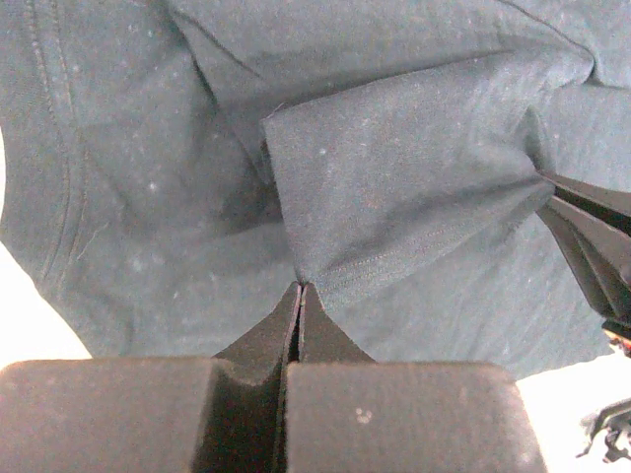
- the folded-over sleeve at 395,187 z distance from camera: 6.9 inches
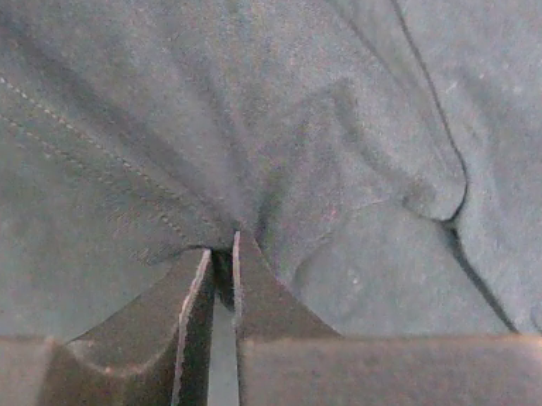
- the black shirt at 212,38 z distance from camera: 6.3 inches
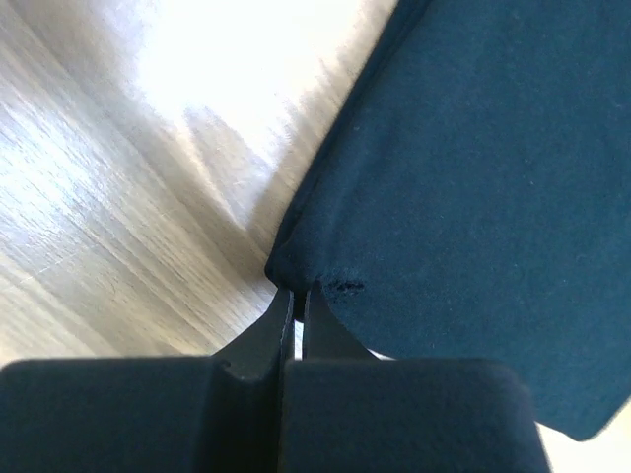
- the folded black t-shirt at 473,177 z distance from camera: 6.6 inches
